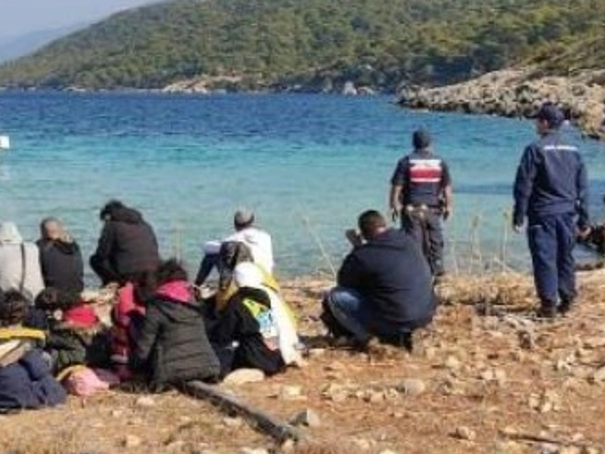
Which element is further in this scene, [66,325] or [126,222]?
[126,222]

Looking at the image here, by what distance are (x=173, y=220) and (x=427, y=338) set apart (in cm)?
1421

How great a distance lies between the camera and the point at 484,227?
860 inches

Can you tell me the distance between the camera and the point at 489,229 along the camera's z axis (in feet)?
70.5

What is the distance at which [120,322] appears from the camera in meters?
9.13

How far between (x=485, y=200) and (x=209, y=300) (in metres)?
17.9

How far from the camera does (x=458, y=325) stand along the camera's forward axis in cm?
1039

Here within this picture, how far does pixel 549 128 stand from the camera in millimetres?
9781

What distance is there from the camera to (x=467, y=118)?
68.0 m

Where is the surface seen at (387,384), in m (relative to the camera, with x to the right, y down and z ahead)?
(0.61, 1.12, 8.59)

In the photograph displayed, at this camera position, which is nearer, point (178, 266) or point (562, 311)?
point (178, 266)

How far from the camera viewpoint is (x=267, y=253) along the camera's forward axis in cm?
1120

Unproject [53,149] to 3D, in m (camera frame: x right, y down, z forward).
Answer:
(-9.75, -3.02, 46.50)

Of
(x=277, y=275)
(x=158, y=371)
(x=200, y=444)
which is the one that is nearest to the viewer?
(x=200, y=444)

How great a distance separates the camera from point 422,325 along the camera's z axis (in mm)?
9420

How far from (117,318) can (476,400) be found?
2861 millimetres

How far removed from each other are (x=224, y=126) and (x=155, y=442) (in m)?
60.6

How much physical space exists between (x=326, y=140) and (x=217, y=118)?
2621 cm

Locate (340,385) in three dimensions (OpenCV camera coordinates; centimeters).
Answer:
(27, 113, 854)

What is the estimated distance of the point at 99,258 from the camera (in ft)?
39.5

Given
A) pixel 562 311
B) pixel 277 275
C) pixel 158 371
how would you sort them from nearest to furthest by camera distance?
pixel 158 371, pixel 562 311, pixel 277 275

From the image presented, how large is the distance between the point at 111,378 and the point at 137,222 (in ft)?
11.4
